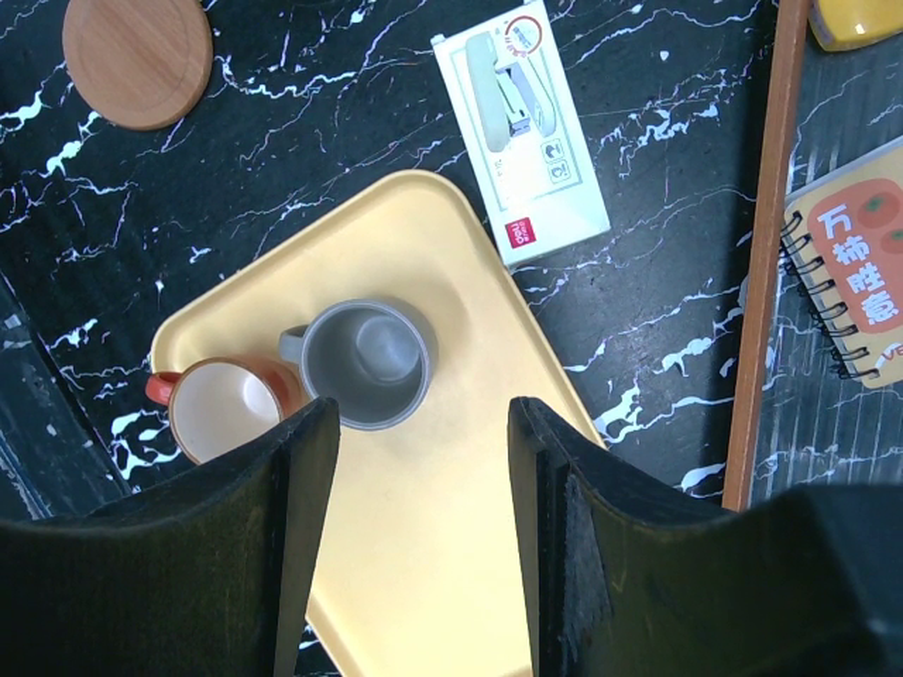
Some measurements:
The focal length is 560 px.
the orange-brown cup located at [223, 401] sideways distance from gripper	11.7cm left
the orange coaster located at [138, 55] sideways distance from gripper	16.6cm left
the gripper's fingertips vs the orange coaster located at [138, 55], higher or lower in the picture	lower
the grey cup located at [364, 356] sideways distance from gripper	4.0cm left
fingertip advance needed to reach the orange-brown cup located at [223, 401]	9.0cm
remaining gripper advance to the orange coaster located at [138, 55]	24.5cm
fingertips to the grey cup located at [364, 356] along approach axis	11.6cm
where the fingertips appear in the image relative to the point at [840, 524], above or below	above
